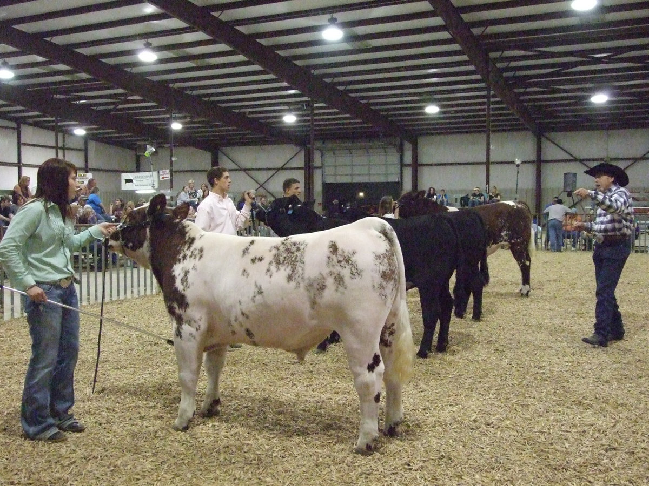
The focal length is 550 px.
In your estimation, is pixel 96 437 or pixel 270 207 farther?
pixel 270 207

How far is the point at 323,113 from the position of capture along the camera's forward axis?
72.0 feet

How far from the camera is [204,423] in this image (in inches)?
147

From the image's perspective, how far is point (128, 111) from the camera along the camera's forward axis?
22.2 metres

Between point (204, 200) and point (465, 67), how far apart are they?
1265 centimetres

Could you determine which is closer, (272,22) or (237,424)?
(237,424)

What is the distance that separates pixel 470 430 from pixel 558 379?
1524 mm

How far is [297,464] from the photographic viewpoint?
3.14m

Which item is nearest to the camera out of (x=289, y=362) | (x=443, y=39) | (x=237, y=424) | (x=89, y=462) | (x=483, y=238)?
(x=89, y=462)

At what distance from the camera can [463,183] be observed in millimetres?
25125

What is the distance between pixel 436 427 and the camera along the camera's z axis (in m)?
3.66

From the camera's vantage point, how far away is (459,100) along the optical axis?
1953 centimetres

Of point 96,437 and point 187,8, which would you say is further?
point 187,8

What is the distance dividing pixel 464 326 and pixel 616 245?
79.1 inches

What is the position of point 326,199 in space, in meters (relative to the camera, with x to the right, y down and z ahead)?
(0.09, -2.09, 26.59)

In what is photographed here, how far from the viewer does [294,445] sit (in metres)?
3.39

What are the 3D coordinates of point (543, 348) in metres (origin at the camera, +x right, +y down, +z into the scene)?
(2.30, 1.10, 5.79)

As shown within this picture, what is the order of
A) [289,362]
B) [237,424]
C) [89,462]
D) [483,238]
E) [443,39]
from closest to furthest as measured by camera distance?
[89,462] → [237,424] → [289,362] → [483,238] → [443,39]

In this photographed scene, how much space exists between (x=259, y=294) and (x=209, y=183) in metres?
2.54

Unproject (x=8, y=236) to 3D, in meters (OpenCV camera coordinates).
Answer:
(-1.83, -0.04, 3.20)

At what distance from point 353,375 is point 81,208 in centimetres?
1023

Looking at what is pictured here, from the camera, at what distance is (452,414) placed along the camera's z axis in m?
3.90

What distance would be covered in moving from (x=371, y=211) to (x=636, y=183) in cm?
1822
